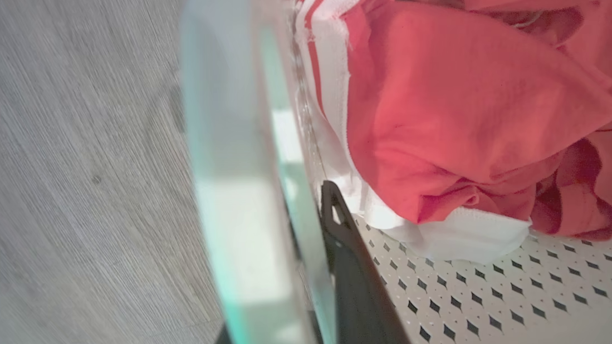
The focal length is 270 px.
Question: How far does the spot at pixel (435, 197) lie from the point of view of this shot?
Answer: 16.8cm

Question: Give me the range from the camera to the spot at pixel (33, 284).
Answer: 35.4cm

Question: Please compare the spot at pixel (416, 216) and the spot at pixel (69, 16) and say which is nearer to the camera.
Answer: The spot at pixel (416, 216)

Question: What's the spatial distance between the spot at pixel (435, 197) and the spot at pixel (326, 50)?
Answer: 11.2cm

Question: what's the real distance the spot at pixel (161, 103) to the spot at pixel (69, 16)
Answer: 11.4cm

